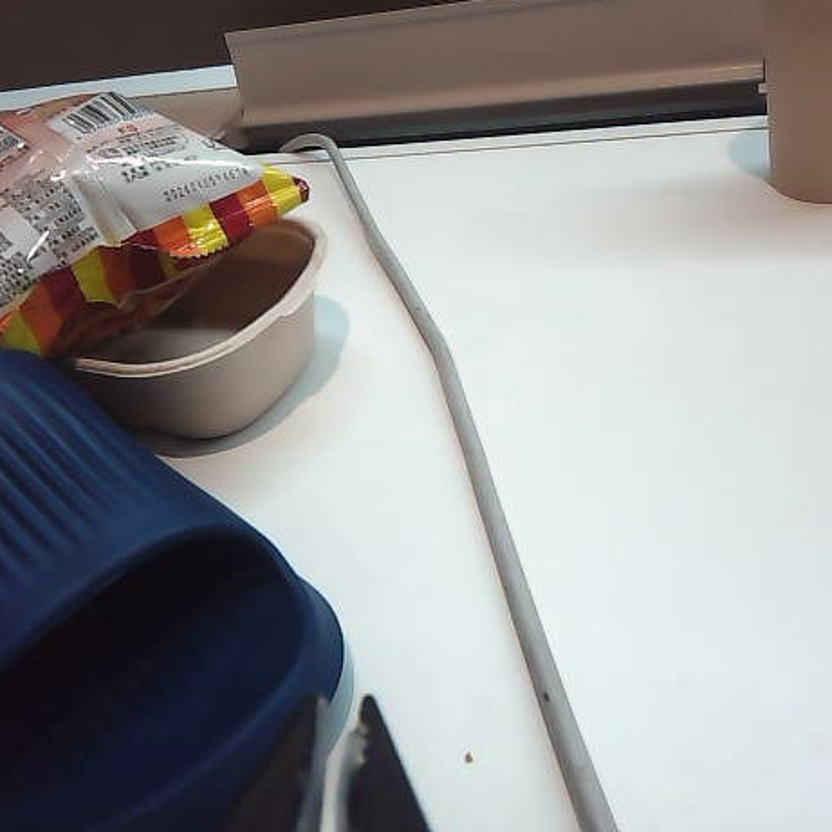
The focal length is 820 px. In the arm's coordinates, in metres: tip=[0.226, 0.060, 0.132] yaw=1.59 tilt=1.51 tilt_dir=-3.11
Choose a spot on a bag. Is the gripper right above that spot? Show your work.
Bag: at (60, 203)
Where the gripper would land: below the picture
Offset right in the picture ≈ -0.113 m
Offset up in the picture ≈ 0.204 m
Picture right, in the arm's axes = (cos(yaw), sin(yaw)) = (cos(1.59), sin(1.59)) = (-0.019, 1.000)
Picture up, in the arm's axes = (-sin(yaw), cos(yaw)) = (-1.000, -0.019)
Move = offset right · picture right + offset up · picture up = -0.113 · (-0.019, 1.000) + 0.204 · (-1.000, -0.019) = (-0.202, -0.117) m
New position = tip + move = (0.226, 0.060) + (-0.202, -0.117) = (0.024, -0.057) m
Length of the move = √((-0.202)² + (-0.117)²) = 0.233 m
Lined up (within 0.02 m)? 0.233 ≥ 0.02, so no
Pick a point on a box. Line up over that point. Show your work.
Box: at (248, 336)
Where the gripper would land: below the picture
Offset right in the picture ≈ -0.065 m
Offset up in the picture ≈ 0.191 m
Picture right, in the arm's axes = (cos(yaw), sin(yaw)) = (cos(1.59), sin(1.59)) = (-0.019, 1.000)
Picture up, in the arm's axes = (-sin(yaw), cos(yaw)) = (-1.000, -0.019)
Move = offset right · picture right + offset up · picture up = -0.065 · (-0.019, 1.000) + 0.191 · (-1.000, -0.019) = (-0.190, -0.069) m
New position = tip + move = (0.226, 0.060) + (-0.190, -0.069) = (0.036, -0.009) m
Length of the move = √((-0.190)² + (-0.069)²) = 0.202 m
Already lined up (within 0.02 m)? 0.202 ≥ 0.02, so no
